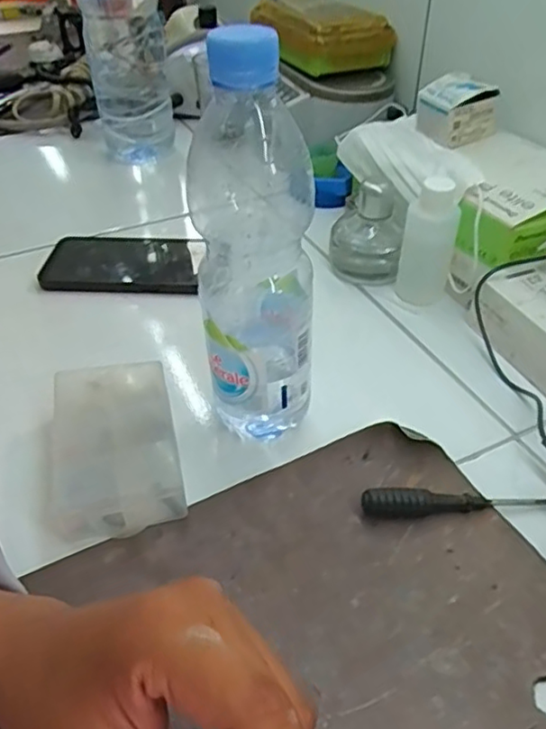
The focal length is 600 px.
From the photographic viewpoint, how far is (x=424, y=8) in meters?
0.65

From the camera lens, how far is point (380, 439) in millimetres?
401

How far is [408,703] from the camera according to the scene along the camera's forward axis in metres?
0.28

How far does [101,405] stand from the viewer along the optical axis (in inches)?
15.82

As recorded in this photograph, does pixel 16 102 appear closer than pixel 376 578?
No

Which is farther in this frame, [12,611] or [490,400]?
[490,400]

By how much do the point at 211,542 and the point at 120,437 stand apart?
89 mm

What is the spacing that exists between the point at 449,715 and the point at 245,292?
268 millimetres

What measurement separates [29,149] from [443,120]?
1.866 feet

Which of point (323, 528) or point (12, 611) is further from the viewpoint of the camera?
point (323, 528)

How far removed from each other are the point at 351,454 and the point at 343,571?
8.5cm

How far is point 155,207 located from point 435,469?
0.56 meters

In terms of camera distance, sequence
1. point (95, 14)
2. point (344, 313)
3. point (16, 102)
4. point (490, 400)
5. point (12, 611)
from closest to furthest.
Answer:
point (12, 611) < point (490, 400) < point (344, 313) < point (95, 14) < point (16, 102)

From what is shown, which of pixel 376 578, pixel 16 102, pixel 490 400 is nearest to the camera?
pixel 376 578

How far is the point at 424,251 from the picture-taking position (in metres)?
0.52

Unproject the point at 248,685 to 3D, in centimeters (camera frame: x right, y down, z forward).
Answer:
(-0.7, 9.0, 16.6)

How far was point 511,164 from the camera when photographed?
53.2 centimetres

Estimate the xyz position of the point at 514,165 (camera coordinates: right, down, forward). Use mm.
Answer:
(209, -172, 529)

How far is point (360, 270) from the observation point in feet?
1.87

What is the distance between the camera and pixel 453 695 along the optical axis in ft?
0.94

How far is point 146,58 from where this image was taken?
2.325 feet

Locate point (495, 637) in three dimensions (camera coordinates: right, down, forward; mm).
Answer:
(117, 143, 306)

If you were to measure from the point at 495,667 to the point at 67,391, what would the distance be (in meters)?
0.31
